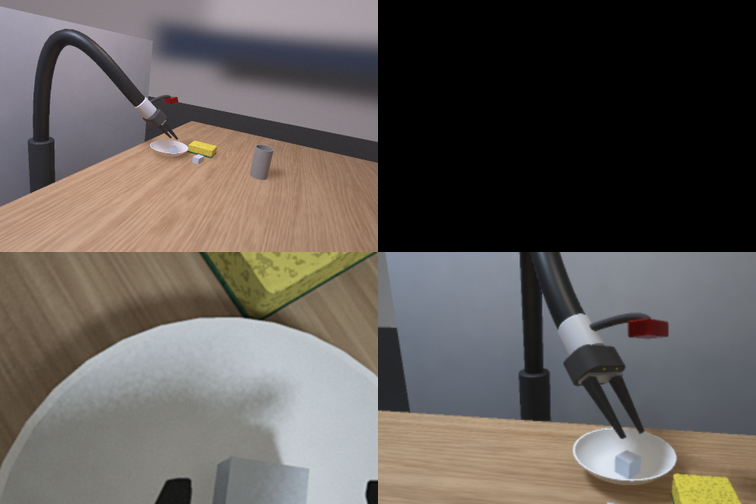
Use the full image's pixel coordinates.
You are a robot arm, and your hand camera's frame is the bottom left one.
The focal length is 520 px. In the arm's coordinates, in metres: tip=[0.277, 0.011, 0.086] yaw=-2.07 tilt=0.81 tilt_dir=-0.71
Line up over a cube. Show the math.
Cube: pixel (259, 503)
Going straight down, the gripper lands at: (249, 493)
Gap right in the image ≈ 0.004 m
Gap up in the image ≈ -0.003 m
Image right, in the arm's axes = (cos(yaw), sin(yaw)) = (cos(-2.07), sin(-2.07)) = (-0.479, -0.878)
Image up, in the arm's axes = (-sin(yaw), cos(yaw)) = (0.878, -0.479)
Move = gap right * image right + gap up * image up = 0.004 * (-0.479, -0.878) + (-0.003) * (0.878, -0.479) = (-0.005, -0.002) m
New position = tip + move = (0.277, 0.011) + (-0.005, -0.002) = (0.272, 0.009) m
Length of the move = sqrt((-0.005)^2 + (-0.002)^2) = 0.005 m
Lined up before the move (within 0.02 m)? 0.005 < 0.02, so yes
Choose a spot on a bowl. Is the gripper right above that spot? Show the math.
Bowl: pixel (186, 428)
Going straight down, the gripper lands at: (249, 493)
Gap right in the image ≈ -0.019 m
Gap up in the image ≈ 0.026 m
Image right, in the arm's axes = (cos(yaw), sin(yaw)) = (cos(-2.07), sin(-2.07)) = (-0.479, -0.878)
Image up, in the arm's axes = (-sin(yaw), cos(yaw)) = (0.878, -0.479)
Move = gap right * image right + gap up * image up = -0.019 * (-0.479, -0.878) + 0.026 * (0.878, -0.479) = (0.032, 0.004) m
New position = tip + move = (0.277, 0.011) + (0.032, 0.004) = (0.309, 0.015) m
Length of the move = sqrt(0.032^2 + 0.004^2) = 0.032 m
Lined up (within 0.02 m)? 0.032 >= 0.02, so no
